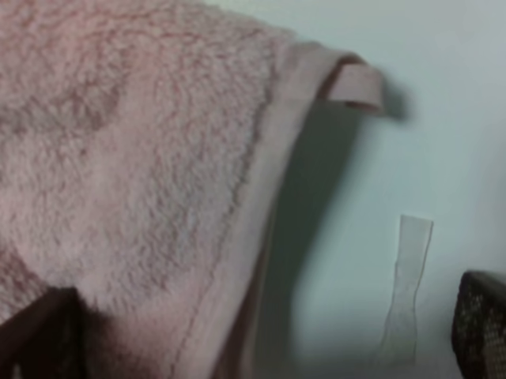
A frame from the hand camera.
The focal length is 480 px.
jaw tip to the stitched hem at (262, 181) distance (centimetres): 4.6
